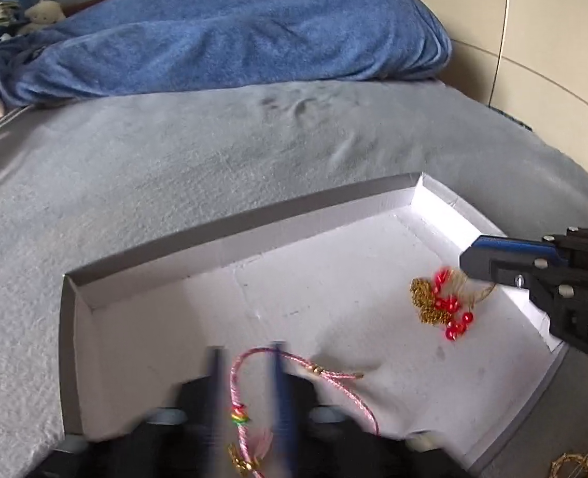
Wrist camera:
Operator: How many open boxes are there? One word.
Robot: One
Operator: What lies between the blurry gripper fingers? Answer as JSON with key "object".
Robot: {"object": "pink braided cord"}
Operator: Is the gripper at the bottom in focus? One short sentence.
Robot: No, the gripper at the bottom is blurry.
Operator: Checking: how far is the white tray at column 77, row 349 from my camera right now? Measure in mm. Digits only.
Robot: 131
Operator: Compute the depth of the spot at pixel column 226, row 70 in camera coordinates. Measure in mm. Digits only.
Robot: 689
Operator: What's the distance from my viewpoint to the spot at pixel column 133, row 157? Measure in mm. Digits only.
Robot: 345
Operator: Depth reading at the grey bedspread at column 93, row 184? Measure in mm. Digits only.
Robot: 298
